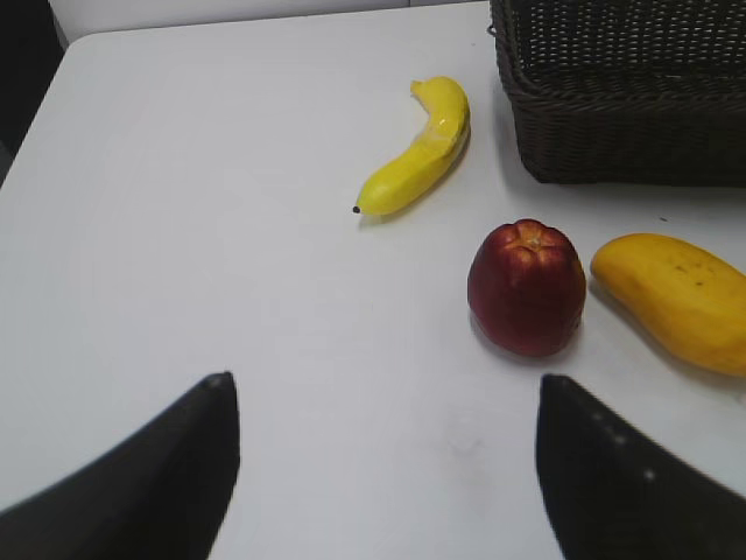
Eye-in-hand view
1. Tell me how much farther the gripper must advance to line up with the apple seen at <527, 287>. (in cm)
19.3 cm
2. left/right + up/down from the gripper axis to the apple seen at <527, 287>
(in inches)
right 3.3 in; down 2.2 in
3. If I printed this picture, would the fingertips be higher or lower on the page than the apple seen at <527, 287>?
lower
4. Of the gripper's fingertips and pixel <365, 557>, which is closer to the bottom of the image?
pixel <365, 557>
